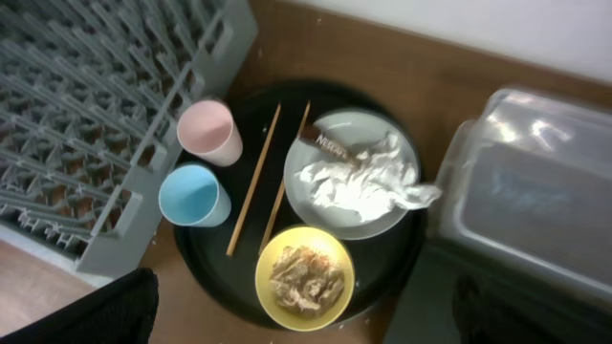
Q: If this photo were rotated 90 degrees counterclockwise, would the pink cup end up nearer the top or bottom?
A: Bottom
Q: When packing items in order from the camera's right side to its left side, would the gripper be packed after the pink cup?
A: No
